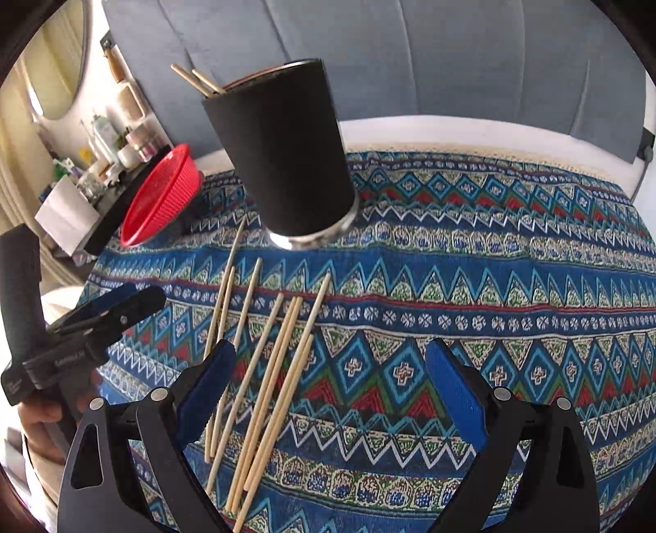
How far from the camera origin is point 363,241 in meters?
0.239

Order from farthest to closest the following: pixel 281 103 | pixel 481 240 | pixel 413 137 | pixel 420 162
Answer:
pixel 413 137
pixel 420 162
pixel 481 240
pixel 281 103

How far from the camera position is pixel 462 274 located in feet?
0.634

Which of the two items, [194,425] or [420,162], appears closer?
[194,425]

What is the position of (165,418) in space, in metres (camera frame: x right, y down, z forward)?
(-0.049, 0.044, 0.056)

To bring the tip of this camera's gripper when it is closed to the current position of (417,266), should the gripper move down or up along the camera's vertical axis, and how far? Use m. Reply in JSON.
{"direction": "up", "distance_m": 0.042}

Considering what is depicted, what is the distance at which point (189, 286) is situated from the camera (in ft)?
0.863

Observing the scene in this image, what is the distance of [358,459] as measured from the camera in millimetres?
132

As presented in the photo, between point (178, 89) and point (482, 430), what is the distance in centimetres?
67.4

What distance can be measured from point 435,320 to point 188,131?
2.104 ft

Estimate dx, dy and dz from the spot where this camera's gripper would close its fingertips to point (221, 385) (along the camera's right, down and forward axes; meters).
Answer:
(-0.044, 0.010, -0.039)

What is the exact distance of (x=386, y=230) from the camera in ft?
0.759

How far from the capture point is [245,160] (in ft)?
0.603

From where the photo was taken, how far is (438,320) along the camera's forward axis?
17.7cm

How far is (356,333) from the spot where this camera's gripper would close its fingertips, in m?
0.063

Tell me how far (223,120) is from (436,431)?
10.47 inches

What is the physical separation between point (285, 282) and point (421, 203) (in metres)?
0.165

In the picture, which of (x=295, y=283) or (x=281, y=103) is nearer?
(x=281, y=103)

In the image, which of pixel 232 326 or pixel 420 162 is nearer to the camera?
pixel 232 326

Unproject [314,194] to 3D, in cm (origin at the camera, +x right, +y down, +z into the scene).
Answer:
(-1.1, -6.9, 21.4)

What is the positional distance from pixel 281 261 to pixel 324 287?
0.199 ft

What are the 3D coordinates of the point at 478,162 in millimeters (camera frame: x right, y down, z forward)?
(201, -145, 267)

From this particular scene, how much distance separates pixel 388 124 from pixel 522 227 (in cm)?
30.2

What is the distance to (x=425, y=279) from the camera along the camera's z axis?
20.0 cm

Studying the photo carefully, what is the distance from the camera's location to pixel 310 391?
0.169 meters

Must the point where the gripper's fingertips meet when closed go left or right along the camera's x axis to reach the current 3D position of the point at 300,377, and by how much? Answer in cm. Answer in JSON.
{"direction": "left", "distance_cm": 2.1}

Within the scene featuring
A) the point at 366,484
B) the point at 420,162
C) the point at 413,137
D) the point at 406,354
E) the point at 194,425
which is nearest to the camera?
the point at 194,425
